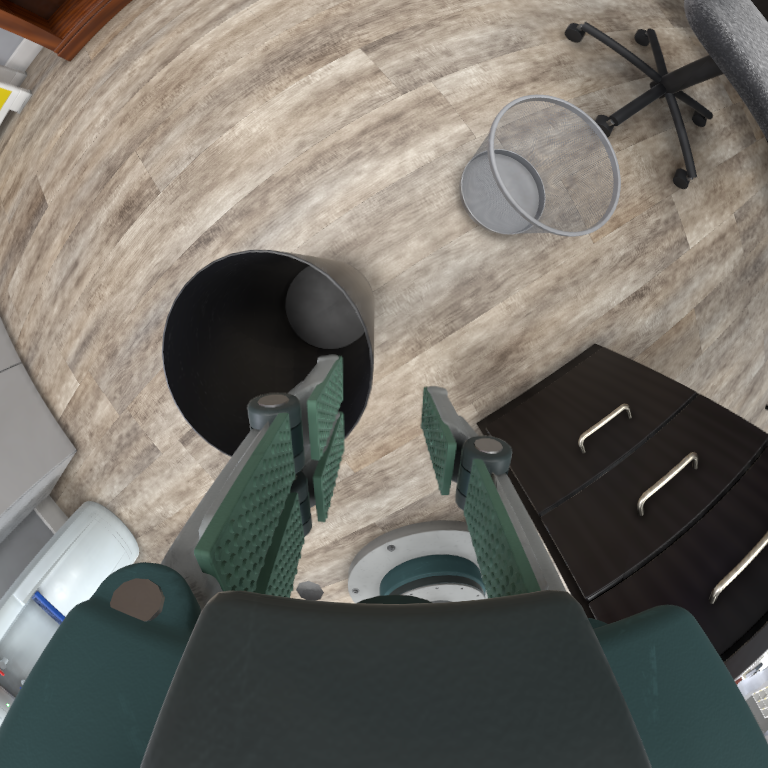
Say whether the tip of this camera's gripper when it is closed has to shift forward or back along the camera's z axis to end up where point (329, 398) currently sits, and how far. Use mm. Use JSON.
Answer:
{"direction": "back", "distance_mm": 27}

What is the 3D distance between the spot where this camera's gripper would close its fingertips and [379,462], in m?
0.714

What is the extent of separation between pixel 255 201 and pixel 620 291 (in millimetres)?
931

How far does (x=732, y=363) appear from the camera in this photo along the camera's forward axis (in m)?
0.797

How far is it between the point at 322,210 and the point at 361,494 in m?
0.726

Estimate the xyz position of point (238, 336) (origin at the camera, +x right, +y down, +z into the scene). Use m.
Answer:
(-0.210, -0.069, 0.453)

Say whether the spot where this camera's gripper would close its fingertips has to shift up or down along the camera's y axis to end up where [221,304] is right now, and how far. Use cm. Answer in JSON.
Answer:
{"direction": "up", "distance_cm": 11.7}

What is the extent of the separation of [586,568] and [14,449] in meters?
1.451

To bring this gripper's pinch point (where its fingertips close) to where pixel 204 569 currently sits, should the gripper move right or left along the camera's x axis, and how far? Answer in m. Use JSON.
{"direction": "left", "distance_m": 0.034}

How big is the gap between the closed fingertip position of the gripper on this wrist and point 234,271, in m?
0.259

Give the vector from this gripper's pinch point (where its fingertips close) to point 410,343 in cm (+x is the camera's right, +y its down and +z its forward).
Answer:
(6.1, -11.3, 58.5)

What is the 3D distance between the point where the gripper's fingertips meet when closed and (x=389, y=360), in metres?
0.602

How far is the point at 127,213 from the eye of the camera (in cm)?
61.6

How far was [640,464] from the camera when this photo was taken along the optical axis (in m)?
0.402

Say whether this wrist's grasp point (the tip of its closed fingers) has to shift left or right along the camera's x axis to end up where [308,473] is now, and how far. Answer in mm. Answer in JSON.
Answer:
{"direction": "left", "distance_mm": 33}

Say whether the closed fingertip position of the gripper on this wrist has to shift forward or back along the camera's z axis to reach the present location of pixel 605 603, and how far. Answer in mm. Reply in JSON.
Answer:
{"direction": "forward", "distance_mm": 106}

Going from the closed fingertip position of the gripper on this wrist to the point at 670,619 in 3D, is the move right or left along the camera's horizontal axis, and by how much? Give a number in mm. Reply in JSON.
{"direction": "right", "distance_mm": 46}

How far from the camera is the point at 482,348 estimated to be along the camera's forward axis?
76.7cm

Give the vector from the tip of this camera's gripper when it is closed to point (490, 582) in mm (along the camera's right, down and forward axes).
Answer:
(32, 39, -89)

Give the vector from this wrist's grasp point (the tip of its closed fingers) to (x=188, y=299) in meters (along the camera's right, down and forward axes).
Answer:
(-0.184, -0.100, 0.100)
